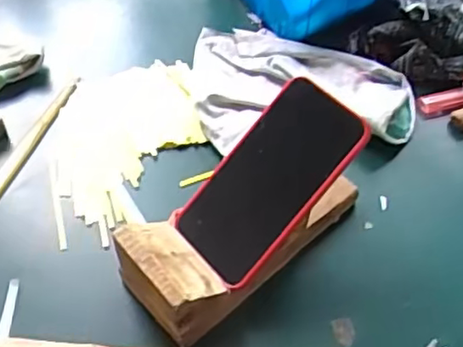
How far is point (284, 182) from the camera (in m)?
0.495
